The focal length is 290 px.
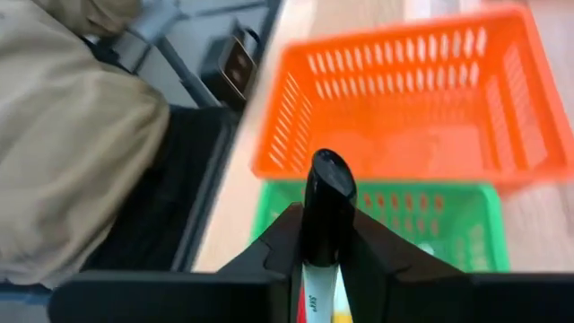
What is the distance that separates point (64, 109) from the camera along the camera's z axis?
423 mm

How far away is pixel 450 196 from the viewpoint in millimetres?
139

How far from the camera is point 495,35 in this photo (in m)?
0.176

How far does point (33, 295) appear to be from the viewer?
1.681 feet

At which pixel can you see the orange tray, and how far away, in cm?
(404, 99), 22.5 cm

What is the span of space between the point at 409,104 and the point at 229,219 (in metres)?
0.167

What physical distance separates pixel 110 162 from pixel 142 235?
12.2 centimetres

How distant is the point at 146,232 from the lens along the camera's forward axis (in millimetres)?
447

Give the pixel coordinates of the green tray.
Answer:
[387, 221]

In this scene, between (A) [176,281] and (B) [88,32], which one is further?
(B) [88,32]

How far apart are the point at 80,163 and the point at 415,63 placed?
455 millimetres

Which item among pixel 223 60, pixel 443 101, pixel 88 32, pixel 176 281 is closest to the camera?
pixel 176 281

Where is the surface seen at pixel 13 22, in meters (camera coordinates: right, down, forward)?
(-0.418, -0.213, 0.437)

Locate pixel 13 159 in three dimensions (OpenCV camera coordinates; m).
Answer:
(-0.378, -0.005, 0.394)

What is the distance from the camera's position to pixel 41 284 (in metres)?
0.514

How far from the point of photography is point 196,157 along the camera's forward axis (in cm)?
49.9

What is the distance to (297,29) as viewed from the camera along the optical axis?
1.026 ft

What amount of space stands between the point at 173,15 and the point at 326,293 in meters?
0.625

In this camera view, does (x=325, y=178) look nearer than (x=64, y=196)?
Yes
